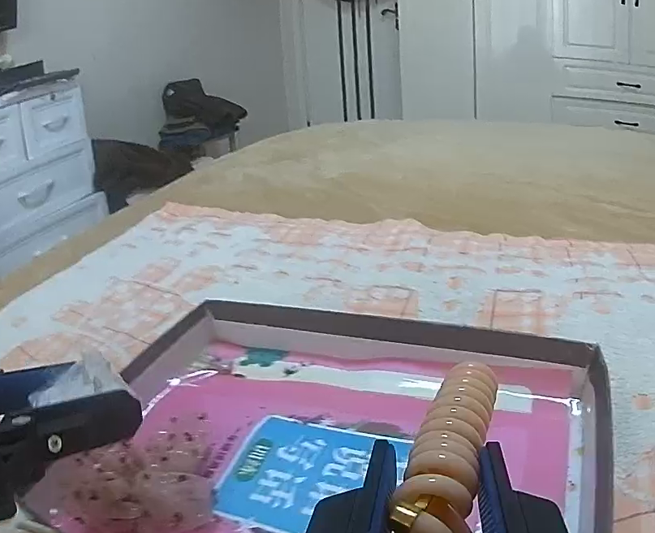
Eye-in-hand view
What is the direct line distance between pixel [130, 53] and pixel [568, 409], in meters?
It comes to 2.398 m.
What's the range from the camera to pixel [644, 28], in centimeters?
I'd estimate 190.3 cm.
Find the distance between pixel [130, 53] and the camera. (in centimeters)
Depth: 208.7 cm.
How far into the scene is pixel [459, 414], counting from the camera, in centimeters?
Close to 12.4 cm.
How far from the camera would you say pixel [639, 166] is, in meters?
It's about 0.889 m away.
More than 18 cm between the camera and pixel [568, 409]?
yes
